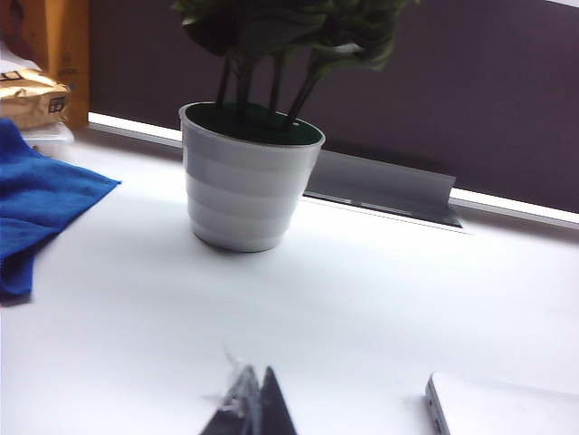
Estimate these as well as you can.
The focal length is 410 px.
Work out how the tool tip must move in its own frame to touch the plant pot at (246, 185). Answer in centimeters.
left: 4.3 cm / down: 8.5 cm / forward: 29.9 cm
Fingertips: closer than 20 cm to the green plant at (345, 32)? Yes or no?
no
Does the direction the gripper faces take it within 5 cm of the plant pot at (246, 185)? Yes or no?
no
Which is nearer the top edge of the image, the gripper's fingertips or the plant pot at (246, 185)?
the plant pot at (246, 185)
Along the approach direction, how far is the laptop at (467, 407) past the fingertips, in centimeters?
~12.9 cm
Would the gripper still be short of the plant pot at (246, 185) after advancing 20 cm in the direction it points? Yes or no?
yes
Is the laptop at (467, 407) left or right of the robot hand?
right
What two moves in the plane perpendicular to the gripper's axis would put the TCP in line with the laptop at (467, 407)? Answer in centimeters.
right: 12.9 cm / down: 18.1 cm
